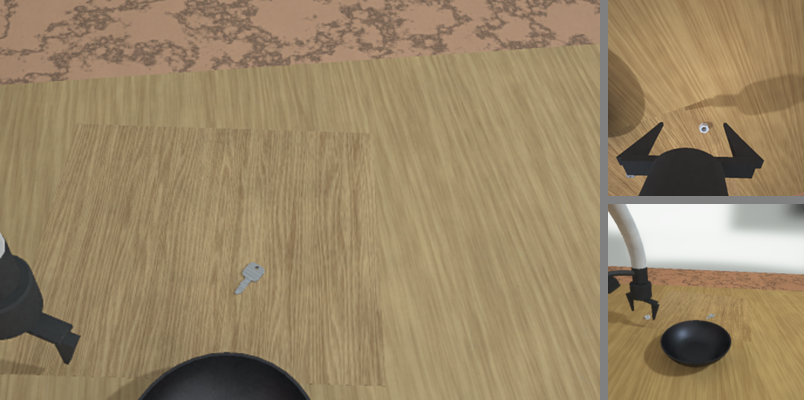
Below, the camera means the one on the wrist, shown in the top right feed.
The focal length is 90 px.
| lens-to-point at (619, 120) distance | 0.155 m |
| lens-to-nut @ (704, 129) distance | 0.178 m |
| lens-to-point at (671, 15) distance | 0.112 m |
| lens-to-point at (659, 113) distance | 0.159 m |
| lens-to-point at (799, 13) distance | 0.130 m |
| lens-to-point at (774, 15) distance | 0.127 m |
